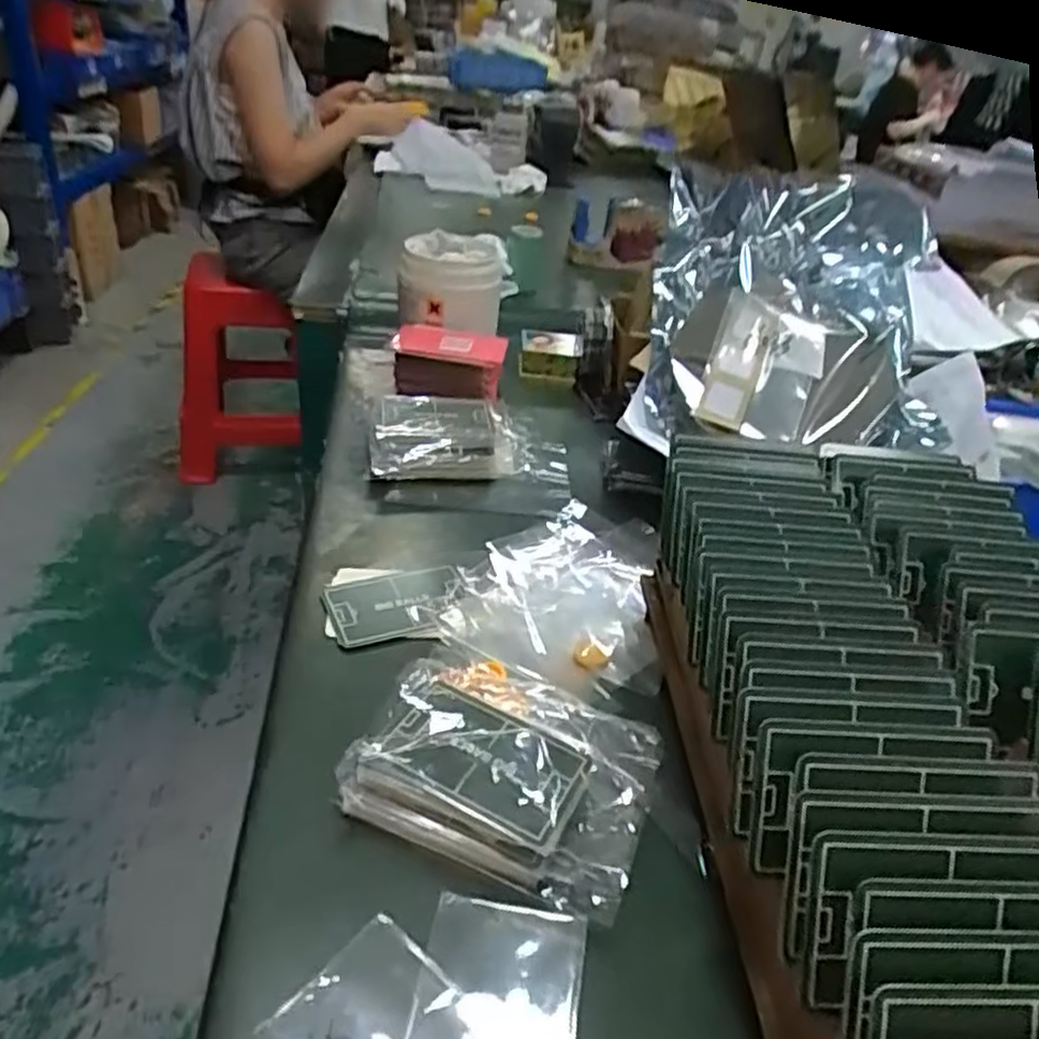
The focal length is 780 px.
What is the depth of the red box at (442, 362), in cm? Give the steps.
Endpoints: (392, 348), (506, 355)
Physical size: about 10.2 cm
Size in pixels = sqrt((506 - 392)^2 + (355 - 348)^2) = 114 px
Distance = focal length * physical size / size in pixels = 780 * 10.2 / 114 = 69.8 cm
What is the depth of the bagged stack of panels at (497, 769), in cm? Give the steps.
Endpoints: (345, 750), (629, 878)
Physical size: about 13.9 cm
Size in pixels = sqrt((629 - 345)^2 + (878 - 750)^2) = 312 px
Distance = focal length * physical size / size in pixels = 780 * 13.9 / 312 = 34.8 cm
